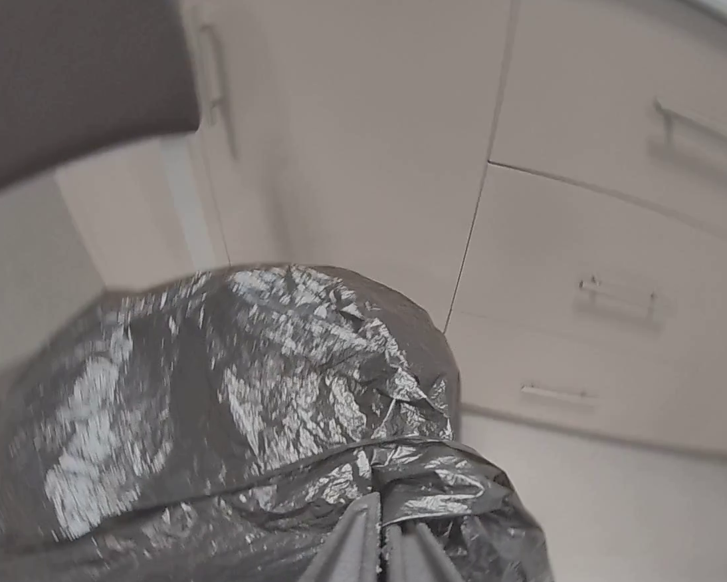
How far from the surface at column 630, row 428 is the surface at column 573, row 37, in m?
0.741 m
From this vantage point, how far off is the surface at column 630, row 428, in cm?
58.7 cm
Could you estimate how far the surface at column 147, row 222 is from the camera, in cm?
54.4 cm
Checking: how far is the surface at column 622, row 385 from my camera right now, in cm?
51.6 cm
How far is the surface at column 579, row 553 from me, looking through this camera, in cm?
47.7 cm
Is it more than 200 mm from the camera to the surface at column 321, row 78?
Yes
